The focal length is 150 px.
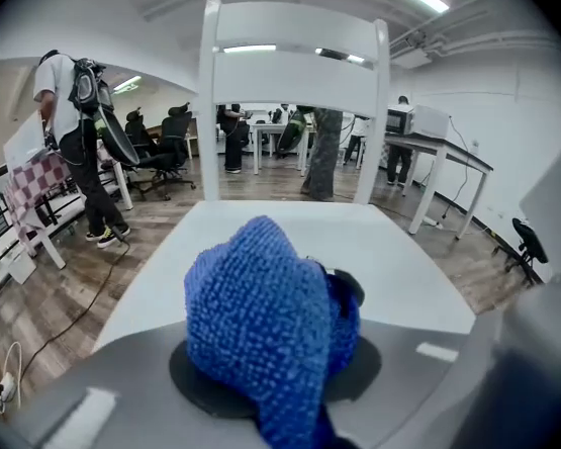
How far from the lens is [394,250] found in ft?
0.655

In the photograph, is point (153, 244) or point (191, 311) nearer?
point (191, 311)

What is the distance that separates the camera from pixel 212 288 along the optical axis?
0.063 meters

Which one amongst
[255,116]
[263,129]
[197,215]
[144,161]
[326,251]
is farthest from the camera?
[255,116]

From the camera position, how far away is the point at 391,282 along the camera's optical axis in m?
0.149

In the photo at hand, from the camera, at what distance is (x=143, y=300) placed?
10.4cm

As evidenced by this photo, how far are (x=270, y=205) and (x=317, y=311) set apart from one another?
9.67 inches

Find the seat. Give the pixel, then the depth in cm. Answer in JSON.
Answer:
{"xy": [397, 264], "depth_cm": 17.4}

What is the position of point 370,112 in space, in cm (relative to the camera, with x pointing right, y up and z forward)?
(18.1, 22.3, 24.5)

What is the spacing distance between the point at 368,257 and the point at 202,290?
7.72 inches

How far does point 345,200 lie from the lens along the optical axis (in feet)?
5.215

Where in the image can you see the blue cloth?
(272, 330)

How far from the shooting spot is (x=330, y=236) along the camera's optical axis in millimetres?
220

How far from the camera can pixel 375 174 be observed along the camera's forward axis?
0.304 meters

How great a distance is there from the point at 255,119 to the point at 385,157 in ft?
14.269

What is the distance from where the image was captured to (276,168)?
2.896 metres

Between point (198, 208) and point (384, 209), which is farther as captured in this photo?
point (384, 209)

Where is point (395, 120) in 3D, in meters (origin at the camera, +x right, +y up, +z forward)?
(1.174, 1.054, 1.189)

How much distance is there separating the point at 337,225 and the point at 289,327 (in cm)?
21.2
